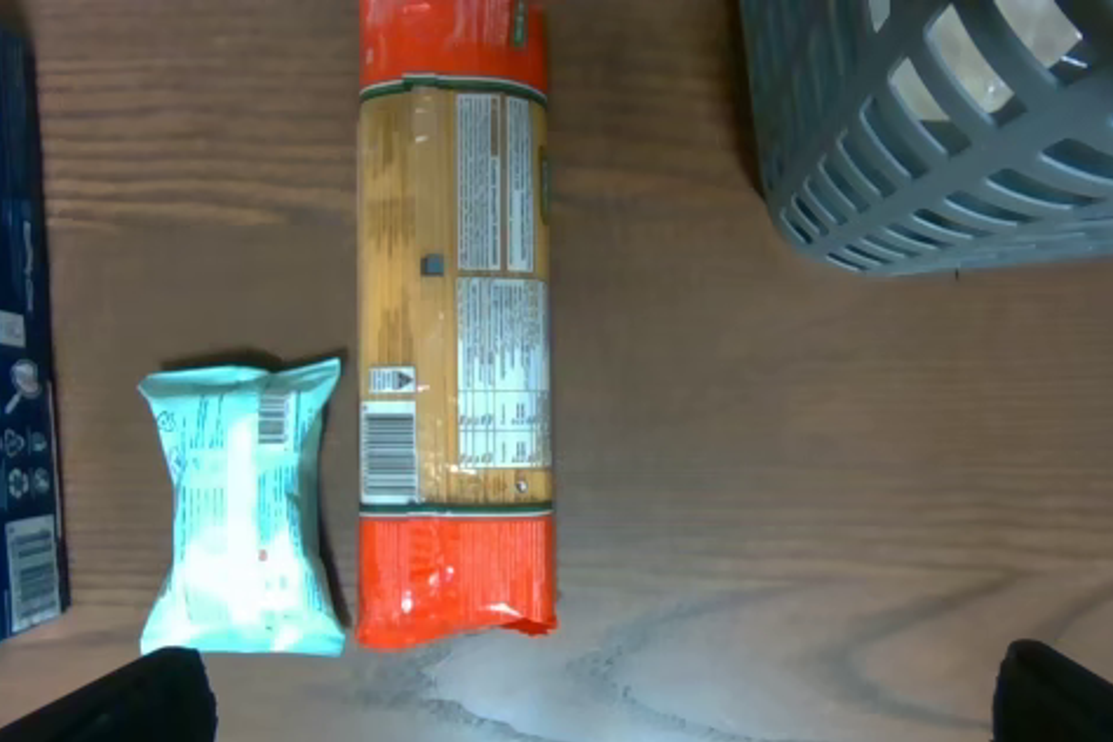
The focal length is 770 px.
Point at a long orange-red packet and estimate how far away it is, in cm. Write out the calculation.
Position in the image: (454, 167)
Opposite edges: (360, 324), (548, 324)
Size in the image = 548 - 360 = 188 px
True size ≈ 8.1 cm
Distance = focal length · true size / size in the image = 770 · 8.1 / 188 = 33.2 cm
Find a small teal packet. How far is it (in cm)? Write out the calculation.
Position in the image: (245, 599)
Opposite edges: (240, 368), (243, 652)
Size in the image = √((243 - 240)² + (652 - 368)²) = 284 px
True size ≈ 12.2 cm
Distance = focal length · true size / size in the image = 770 · 12.2 / 284 = 33.1 cm
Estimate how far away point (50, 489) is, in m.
0.338
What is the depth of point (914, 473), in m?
0.359
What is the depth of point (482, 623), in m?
0.329
